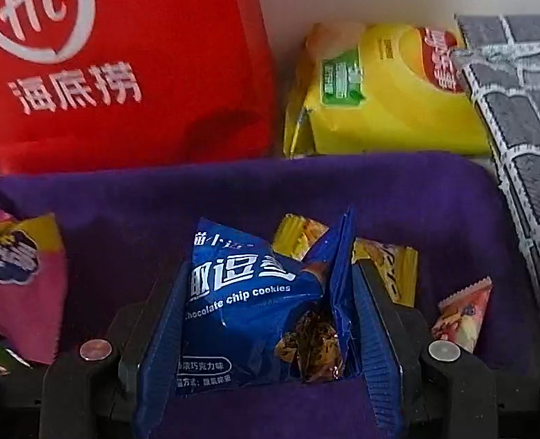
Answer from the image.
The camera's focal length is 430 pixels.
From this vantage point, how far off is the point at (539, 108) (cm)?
21.9
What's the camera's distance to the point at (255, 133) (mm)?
255
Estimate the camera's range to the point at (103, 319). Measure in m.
0.235
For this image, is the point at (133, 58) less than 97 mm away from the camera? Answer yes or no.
no
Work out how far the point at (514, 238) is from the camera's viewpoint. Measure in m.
0.189
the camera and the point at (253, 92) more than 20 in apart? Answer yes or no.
no
